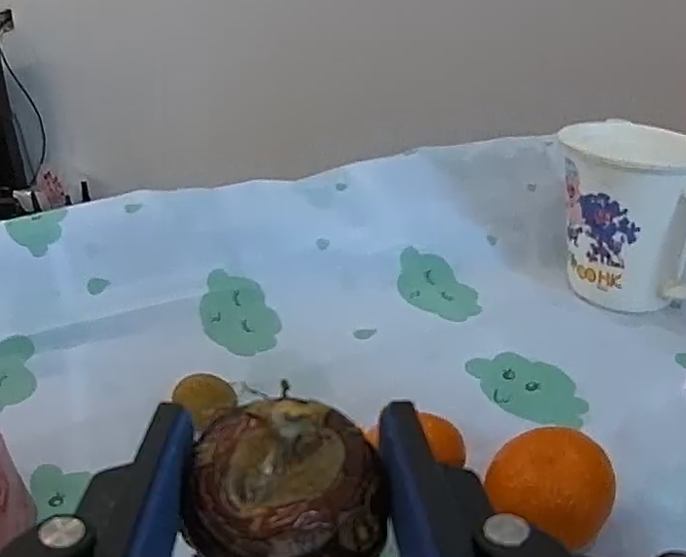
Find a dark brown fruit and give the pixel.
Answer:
(285, 504)

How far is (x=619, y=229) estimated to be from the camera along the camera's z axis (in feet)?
1.004

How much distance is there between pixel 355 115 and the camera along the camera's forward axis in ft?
4.294

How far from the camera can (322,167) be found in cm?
138.6

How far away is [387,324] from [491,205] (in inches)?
5.09

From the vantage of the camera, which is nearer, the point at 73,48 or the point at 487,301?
the point at 487,301

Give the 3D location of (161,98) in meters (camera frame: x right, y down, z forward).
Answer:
(-0.461, -0.463, 1.425)

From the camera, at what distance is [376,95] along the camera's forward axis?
1.277 m

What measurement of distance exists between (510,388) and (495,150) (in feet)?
0.724

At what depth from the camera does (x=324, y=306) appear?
0.355 m

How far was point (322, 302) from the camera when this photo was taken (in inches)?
14.01

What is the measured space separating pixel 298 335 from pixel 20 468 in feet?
0.538

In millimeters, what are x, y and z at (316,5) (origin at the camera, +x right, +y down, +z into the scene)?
(-49, -607, 1223)

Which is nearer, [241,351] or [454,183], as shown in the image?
[241,351]

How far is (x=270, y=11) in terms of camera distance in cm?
125.3

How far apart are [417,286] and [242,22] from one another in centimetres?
112.8

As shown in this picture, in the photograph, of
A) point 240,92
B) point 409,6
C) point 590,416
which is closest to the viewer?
point 590,416

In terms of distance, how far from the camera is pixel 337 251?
1.215 feet
